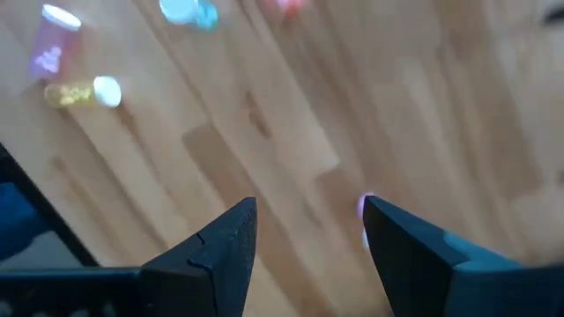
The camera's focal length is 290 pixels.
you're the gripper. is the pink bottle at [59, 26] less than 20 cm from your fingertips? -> no
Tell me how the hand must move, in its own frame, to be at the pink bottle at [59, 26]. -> left: 22.5 cm / up: 7.9 cm / forward: 19.4 cm
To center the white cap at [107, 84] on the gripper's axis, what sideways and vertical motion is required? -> left: 18.8 cm / up: 2.7 cm
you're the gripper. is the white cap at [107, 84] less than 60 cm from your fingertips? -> yes
